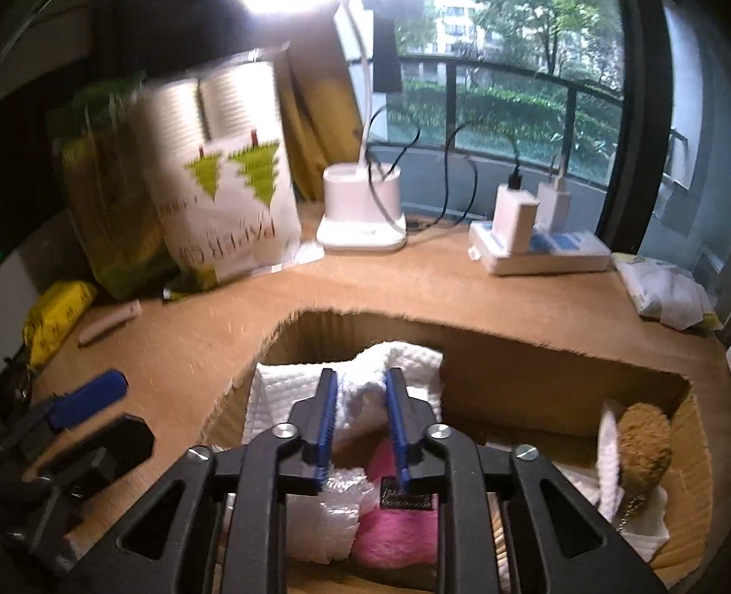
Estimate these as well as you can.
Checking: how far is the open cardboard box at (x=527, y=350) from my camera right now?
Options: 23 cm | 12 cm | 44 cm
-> 12 cm
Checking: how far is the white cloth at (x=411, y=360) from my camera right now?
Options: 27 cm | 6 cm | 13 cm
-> 13 cm
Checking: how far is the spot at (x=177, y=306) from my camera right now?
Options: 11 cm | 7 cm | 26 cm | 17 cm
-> 26 cm
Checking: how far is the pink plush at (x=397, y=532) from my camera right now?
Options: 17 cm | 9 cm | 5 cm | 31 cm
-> 9 cm
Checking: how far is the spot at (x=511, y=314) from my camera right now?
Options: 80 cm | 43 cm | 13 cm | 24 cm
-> 24 cm
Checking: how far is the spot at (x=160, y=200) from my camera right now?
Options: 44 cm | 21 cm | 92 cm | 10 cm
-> 21 cm
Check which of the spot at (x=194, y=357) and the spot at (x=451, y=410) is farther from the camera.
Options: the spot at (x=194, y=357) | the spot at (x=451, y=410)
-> the spot at (x=194, y=357)
